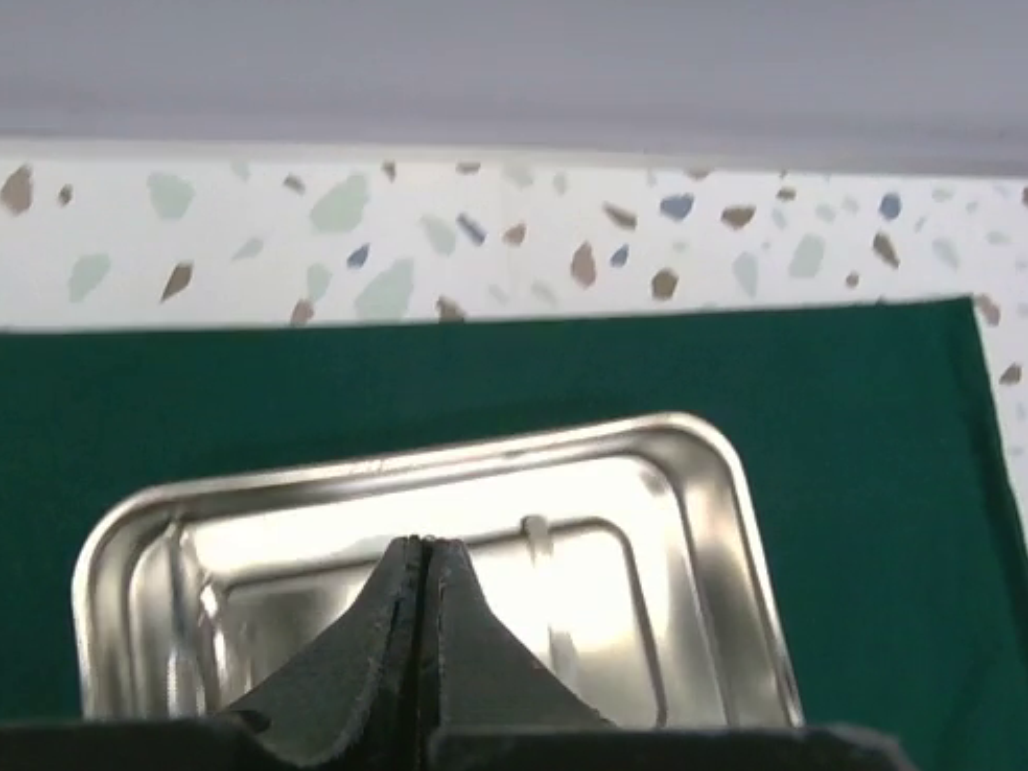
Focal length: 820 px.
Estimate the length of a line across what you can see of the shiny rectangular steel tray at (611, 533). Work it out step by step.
Physical span ≈ 24.2 cm
Opposite edges: (78, 570), (765, 570)
Apparent span = 765 − 78 = 687 px
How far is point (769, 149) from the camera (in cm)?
41.3
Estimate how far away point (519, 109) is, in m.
0.38
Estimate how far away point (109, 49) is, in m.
0.31
